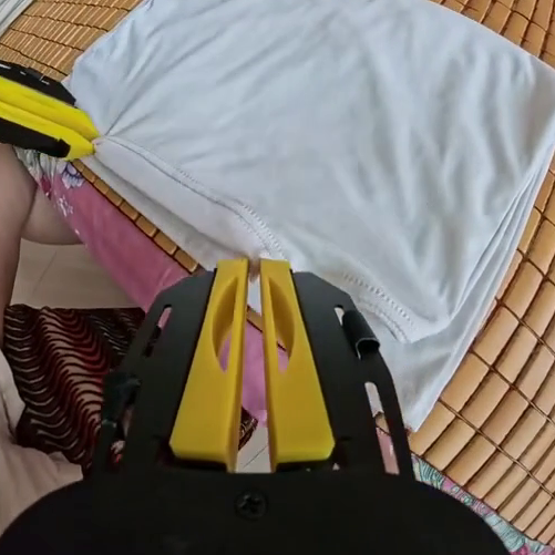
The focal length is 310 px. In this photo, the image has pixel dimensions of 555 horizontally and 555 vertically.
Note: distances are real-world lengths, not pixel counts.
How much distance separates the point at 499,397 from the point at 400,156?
194 millimetres

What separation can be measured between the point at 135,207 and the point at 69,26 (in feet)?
1.283

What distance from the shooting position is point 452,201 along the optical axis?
200mm

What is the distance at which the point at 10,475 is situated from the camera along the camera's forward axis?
17.9 centimetres

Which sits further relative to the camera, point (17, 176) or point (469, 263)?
point (17, 176)

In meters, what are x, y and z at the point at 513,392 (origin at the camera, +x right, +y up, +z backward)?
(0.178, -0.087, -0.188)

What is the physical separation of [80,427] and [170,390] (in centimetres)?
32.8

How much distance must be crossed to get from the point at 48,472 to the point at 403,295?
0.351 metres

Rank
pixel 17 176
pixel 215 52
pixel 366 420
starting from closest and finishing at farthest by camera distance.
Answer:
1. pixel 366 420
2. pixel 215 52
3. pixel 17 176

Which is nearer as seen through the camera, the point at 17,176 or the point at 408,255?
the point at 408,255

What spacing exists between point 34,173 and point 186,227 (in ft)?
0.929

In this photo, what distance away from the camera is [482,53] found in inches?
7.71

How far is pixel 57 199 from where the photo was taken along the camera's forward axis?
303 mm

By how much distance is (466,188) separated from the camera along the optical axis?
196 millimetres

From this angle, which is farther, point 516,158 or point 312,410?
point 516,158

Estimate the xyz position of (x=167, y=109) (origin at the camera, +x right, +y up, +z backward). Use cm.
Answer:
(-10.1, 15.7, -25.3)

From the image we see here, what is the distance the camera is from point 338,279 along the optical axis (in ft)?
0.679

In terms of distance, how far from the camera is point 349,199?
220 millimetres

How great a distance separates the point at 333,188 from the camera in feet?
0.732

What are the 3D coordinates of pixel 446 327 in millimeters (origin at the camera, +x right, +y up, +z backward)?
(116, -35, -195)

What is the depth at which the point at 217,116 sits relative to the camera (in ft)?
0.800

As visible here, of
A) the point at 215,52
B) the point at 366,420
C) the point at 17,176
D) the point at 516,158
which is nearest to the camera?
the point at 366,420

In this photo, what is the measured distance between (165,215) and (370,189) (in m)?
0.160
